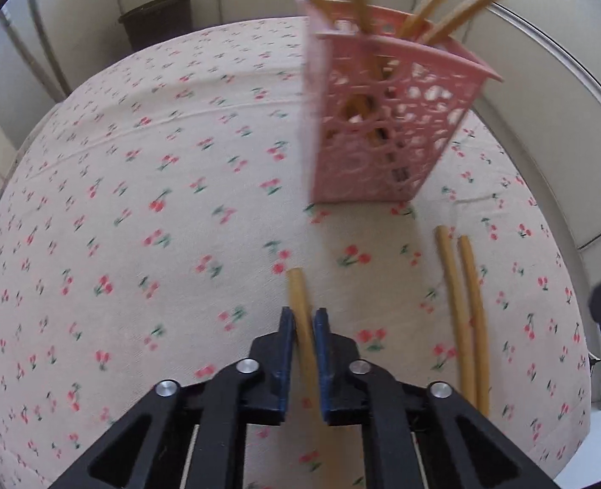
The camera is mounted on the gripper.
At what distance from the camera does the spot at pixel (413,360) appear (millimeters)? Its depth is about 117 mm.
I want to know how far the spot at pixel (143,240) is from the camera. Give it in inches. Close to 5.6 in.
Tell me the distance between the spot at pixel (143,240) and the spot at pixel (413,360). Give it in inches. 6.7 in
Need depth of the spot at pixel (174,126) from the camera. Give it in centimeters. Close to 18.6 cm.
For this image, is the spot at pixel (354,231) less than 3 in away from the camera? No.
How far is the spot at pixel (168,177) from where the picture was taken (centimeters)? That's 16.2 cm.
